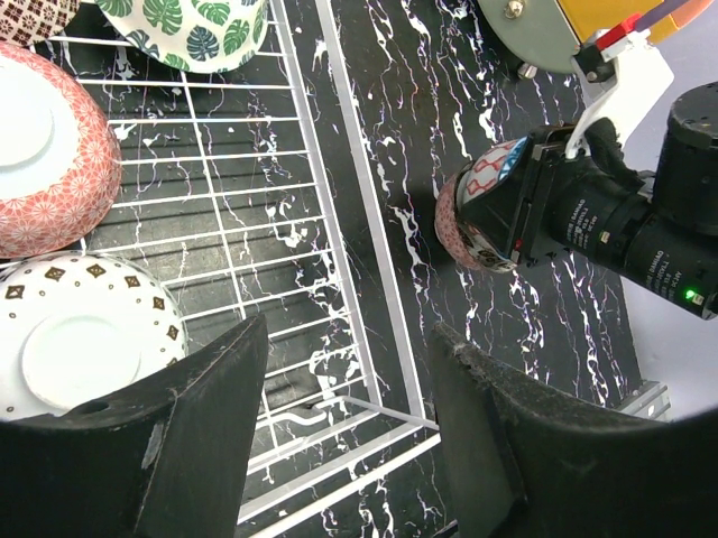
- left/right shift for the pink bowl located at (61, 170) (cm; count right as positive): -14.4
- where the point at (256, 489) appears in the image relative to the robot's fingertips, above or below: below
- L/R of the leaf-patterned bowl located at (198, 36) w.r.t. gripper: left
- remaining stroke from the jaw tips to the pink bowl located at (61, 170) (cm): 9.6
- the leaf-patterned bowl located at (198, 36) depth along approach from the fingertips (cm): 21.5
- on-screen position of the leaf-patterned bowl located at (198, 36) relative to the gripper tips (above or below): above
